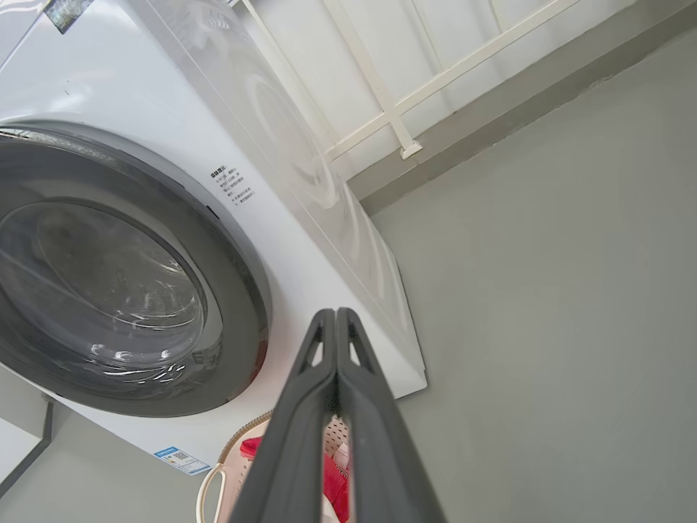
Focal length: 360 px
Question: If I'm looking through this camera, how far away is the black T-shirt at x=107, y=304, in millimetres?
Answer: This photo doesn't show any black T-shirt.

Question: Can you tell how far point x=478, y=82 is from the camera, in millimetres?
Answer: around 1196mm

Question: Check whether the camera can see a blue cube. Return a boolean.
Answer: false

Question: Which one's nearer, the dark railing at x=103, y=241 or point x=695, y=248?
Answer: No dark railing in view, so I can't say.

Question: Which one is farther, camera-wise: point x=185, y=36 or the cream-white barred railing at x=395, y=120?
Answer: the cream-white barred railing at x=395, y=120

